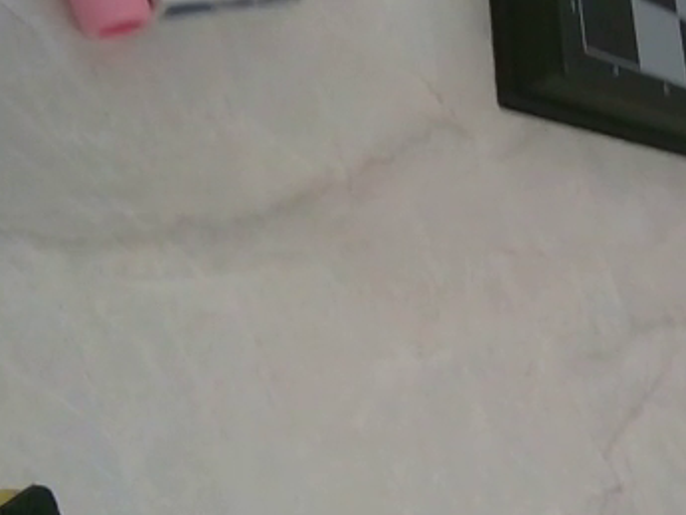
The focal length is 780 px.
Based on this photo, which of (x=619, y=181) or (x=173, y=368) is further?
(x=619, y=181)

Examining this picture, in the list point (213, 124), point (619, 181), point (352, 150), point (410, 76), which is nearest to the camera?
point (213, 124)

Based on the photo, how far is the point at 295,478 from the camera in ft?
0.890

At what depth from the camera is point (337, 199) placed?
11.93 inches

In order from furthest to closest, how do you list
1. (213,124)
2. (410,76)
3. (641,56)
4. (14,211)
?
(641,56) > (410,76) > (213,124) > (14,211)

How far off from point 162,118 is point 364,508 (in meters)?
0.154

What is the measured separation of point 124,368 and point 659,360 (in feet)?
0.881

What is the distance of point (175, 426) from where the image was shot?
0.834 feet

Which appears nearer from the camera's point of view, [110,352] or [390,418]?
[110,352]

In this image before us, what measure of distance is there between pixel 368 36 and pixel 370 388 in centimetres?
14.6

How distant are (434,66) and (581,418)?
174 millimetres

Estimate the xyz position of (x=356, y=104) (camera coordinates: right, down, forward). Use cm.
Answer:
(0.6, -6.2, 31.8)

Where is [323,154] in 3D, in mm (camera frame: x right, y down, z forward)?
(-7, -40, 304)

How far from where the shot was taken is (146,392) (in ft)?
0.825

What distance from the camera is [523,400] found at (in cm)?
33.3

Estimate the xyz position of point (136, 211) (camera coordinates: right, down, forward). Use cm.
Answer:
(-6.6, -1.5, 26.1)

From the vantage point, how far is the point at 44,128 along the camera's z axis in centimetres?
25.1

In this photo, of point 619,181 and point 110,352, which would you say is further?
point 619,181

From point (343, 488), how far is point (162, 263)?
101 millimetres

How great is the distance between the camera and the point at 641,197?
408 mm

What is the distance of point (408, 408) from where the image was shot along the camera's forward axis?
0.989 feet

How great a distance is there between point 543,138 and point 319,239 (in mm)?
144

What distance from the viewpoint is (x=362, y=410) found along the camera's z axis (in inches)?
11.43
